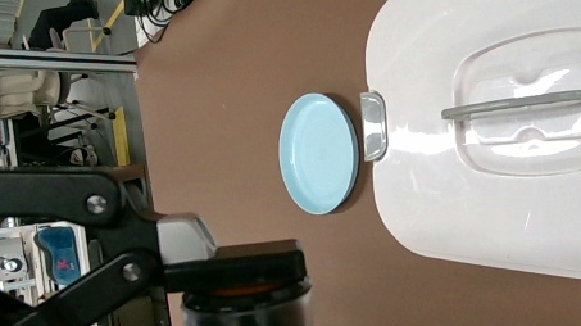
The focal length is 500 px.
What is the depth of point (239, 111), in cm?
96.2
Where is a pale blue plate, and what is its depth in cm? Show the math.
Position in the image: (318, 139)
Edges: (319, 94), (319, 213)
Size in pixels = 213 - 94 = 119 px
Actual size ~ 18.1 cm
Distance from the camera = focal length * actual size / size in pixels = 500 * 18.1 / 119 = 76.1 cm
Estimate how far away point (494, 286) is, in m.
0.560
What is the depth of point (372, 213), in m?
0.702
